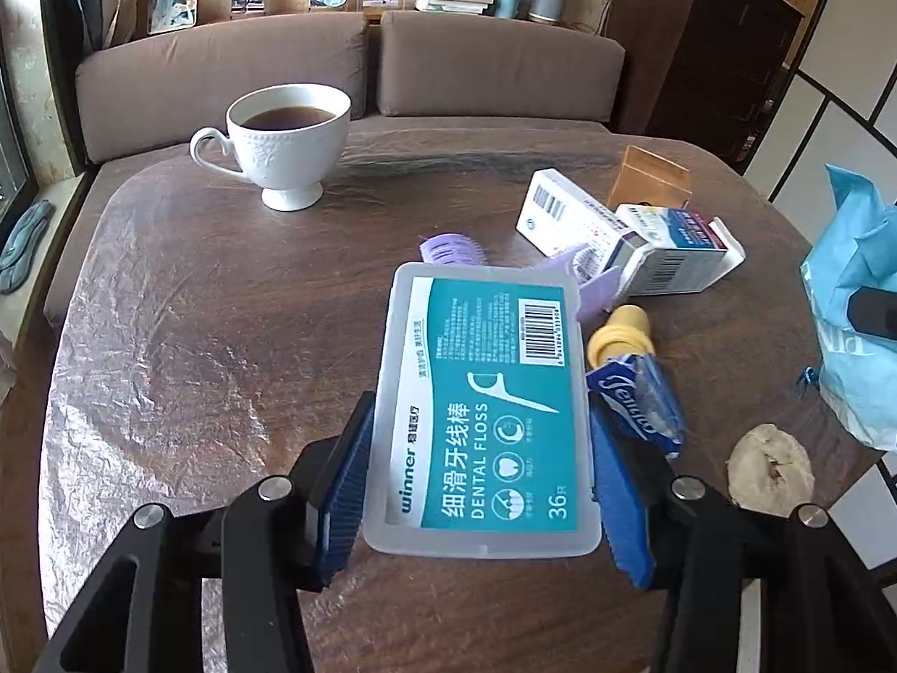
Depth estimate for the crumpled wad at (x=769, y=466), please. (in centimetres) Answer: 18.7 cm, roughly.
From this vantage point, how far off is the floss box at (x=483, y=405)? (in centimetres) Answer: The floss box at (x=483, y=405) sits about 10.3 cm away.
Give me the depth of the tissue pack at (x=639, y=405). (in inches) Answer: It's roughly 7.7 in from the lens.
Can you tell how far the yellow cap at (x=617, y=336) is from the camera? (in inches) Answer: Somewhere near 8.8 in.
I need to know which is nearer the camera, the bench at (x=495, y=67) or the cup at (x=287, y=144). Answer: Closer: the cup
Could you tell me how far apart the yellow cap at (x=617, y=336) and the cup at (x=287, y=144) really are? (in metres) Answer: approx 0.215 m
